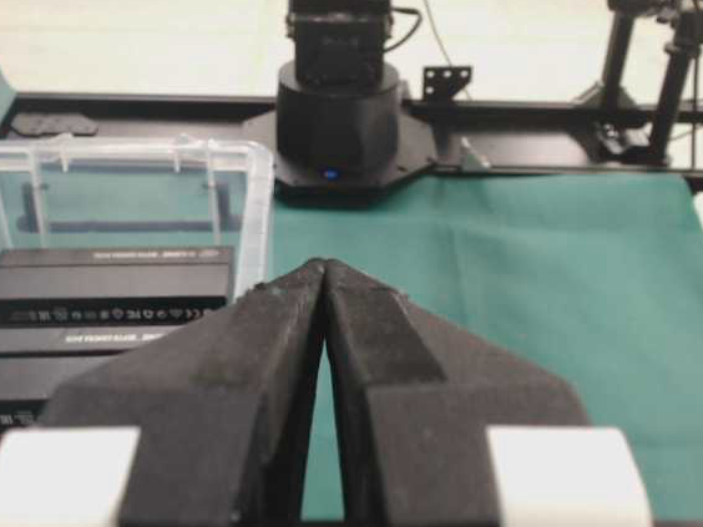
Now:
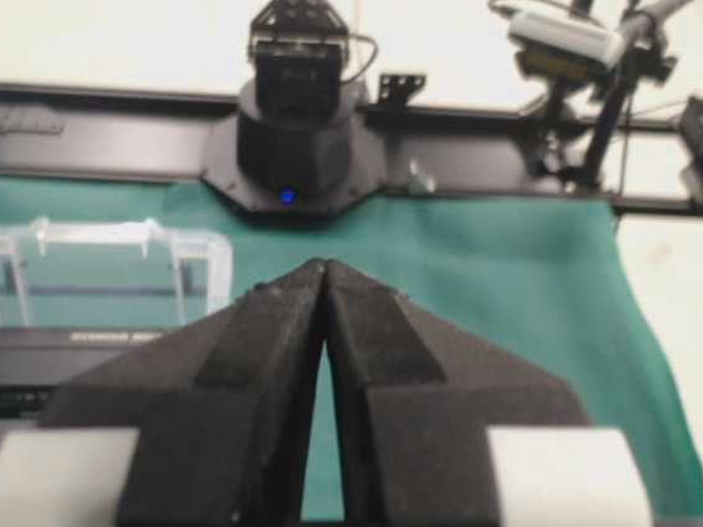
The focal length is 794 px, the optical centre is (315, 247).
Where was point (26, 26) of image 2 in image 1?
hidden
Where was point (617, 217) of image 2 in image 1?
[693, 191]
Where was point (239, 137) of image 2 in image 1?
[279, 119]
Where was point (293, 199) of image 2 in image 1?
[337, 177]
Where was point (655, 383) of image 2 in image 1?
out of view
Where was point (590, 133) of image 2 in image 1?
[651, 120]
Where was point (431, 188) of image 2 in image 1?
[486, 164]
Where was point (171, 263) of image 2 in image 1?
[206, 180]
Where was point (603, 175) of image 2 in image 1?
[671, 157]
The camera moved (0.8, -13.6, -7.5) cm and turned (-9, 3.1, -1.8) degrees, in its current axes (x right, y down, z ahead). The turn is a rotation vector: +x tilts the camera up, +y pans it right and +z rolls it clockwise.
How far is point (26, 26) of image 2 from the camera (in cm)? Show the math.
Match in image 1: hidden, so can't triangulate
Depth by eye ≈ 217.1 cm
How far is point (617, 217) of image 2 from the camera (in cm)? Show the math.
Match in image 1: (693, 191)
Lens distortion: small
With the camera's turn undone = (693, 191) rotated by (9, -3.1, 1.8) degrees = (653, 77)
Shift in y = 77 - 217 = -140 px
Pixels from centre = 77 - 247 = -170 px
Depth = (focal length * move down - pixels from centre * move ahead) / shift = (794 * (-13.6) - (-170) * (-7.5)) / (-140) = (-10798.4 - 1275) / (-140) = -12073.4 / (-140) = 86.2 cm
